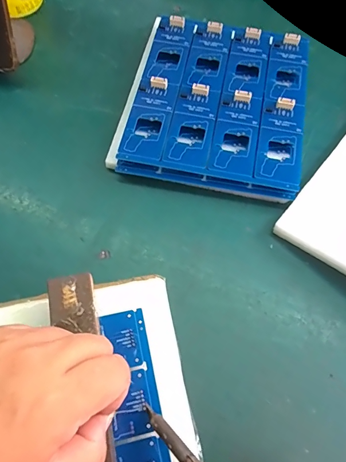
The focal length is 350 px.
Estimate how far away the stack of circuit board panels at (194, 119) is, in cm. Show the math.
Opposite edges: (112, 139), (301, 170)
Real size ≈ 19.0 cm
Size in pixels = √((301 − 112)² + (170 − 139)²) = 192 px
Depth = focal length × real size ÷ size in pixels = 350 × 19.0 ÷ 192 = 34.6 cm
